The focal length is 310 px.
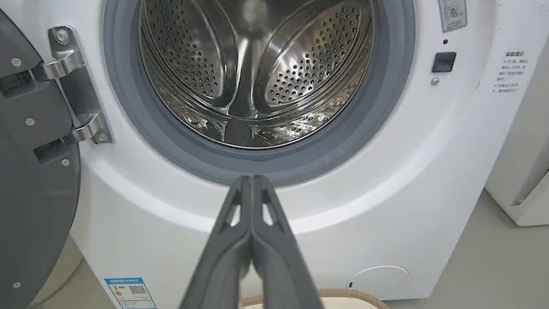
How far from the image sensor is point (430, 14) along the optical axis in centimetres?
33.1

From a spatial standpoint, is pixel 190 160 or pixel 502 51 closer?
pixel 502 51

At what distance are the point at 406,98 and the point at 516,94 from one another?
0.401ft

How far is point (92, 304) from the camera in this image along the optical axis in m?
0.631

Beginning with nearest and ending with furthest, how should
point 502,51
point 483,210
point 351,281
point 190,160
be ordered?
1. point 502,51
2. point 190,160
3. point 351,281
4. point 483,210

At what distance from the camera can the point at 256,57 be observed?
2.203 ft

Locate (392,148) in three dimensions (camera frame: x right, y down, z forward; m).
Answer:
(0.156, -0.007, 0.422)

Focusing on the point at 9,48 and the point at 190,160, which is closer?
the point at 9,48

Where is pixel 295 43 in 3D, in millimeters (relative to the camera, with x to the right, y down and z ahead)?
(41, -231, 657)

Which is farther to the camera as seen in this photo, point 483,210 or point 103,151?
point 483,210

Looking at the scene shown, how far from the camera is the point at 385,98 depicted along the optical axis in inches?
14.95

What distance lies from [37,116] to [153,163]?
0.150 m

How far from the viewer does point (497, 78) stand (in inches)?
13.86

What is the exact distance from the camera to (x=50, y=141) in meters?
0.312

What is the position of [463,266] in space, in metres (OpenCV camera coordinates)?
(0.417, 0.248, 0.688)

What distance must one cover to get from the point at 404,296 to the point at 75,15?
67.8 cm

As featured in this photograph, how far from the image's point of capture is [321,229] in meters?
0.469

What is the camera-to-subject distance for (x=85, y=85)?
13.62 inches

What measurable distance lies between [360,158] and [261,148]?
0.163 meters

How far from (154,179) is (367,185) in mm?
305

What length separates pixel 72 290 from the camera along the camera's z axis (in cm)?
66.1

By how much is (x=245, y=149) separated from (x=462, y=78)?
1.024 feet

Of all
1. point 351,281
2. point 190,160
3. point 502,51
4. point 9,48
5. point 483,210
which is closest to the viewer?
point 9,48
